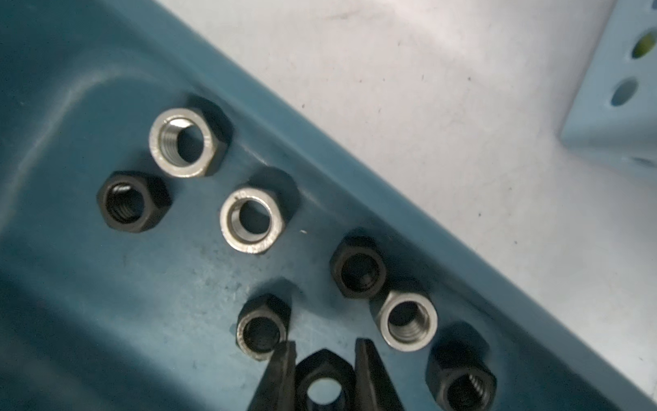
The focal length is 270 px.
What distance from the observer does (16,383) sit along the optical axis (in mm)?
118

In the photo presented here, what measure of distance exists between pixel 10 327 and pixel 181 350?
0.07 meters

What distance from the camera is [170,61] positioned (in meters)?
0.10

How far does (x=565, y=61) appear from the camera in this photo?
0.11 m

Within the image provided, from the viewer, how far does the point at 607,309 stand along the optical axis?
0.403ft

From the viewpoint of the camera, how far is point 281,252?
0.383 ft

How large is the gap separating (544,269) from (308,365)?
0.352ft

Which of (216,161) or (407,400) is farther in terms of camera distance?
(407,400)

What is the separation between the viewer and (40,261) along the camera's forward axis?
11.4 cm

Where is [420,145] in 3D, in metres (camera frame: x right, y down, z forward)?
(0.038, -0.023, 0.112)

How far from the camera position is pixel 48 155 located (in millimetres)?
109

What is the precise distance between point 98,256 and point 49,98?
0.200 ft

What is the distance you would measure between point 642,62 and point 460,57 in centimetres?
5.2

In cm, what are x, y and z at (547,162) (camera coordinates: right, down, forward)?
(9.1, -1.7, 11.4)

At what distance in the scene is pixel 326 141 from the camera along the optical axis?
0.364ft
